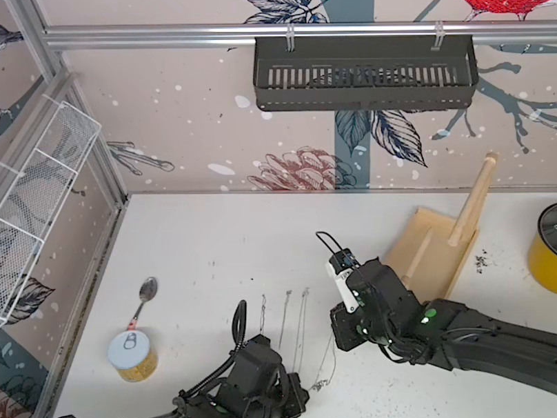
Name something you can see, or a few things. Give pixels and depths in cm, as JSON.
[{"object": "yellow can with white lid", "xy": [129, 352], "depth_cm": 90.7}, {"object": "metal spoon", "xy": [148, 288], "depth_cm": 103.5}, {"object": "black hanging wire basket", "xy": [335, 72], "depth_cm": 106.9}]
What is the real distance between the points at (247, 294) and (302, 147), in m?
0.371
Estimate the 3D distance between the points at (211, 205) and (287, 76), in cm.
41.4
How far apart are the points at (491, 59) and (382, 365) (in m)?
0.647
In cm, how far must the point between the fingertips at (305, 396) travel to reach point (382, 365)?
15.6
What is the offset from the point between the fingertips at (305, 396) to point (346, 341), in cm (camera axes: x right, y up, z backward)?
6.9, 12.5, 12.9
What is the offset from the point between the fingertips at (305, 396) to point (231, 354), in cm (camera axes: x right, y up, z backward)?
-9.6, 11.8, 18.6
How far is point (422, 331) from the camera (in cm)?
64.0
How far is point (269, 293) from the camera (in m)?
1.050
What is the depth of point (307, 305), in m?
1.033
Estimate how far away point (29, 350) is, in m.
0.931
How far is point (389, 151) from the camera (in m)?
1.199
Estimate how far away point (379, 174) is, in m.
1.241
